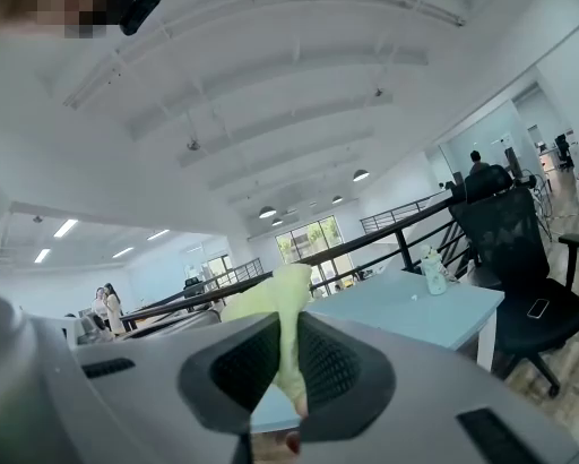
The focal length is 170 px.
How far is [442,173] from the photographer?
4122 millimetres

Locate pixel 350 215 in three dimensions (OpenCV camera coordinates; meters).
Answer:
(2.699, -0.725, 7.247)

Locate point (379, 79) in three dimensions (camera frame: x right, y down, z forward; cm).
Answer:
(207.8, -347.7, 276.3)

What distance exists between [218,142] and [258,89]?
1.516 m

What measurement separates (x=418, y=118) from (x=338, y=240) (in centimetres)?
528.0

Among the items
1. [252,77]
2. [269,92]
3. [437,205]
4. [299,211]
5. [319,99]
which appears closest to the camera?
[437,205]

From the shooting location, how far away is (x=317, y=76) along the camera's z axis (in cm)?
248.5

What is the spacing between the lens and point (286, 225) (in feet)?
24.628

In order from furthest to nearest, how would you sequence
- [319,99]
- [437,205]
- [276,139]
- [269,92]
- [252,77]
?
1. [276,139]
2. [319,99]
3. [269,92]
4. [252,77]
5. [437,205]

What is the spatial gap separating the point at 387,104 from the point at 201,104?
478.0cm

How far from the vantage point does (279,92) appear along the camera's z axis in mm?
2674

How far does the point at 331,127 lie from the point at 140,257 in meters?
7.955

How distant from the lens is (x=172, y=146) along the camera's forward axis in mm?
2762

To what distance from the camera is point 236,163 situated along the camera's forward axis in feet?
14.800

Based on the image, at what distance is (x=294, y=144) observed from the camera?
4.577 m

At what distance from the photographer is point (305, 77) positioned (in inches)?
96.61

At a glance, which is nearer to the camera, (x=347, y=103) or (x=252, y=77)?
(x=252, y=77)

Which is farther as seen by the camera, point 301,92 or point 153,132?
point 301,92

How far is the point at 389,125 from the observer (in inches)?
165.35

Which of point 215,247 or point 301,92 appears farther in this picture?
point 215,247

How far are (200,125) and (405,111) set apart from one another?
16.673 feet

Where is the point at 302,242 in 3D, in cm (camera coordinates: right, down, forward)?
(56.5, 46.7, 730.3)

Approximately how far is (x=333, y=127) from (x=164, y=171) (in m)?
4.456
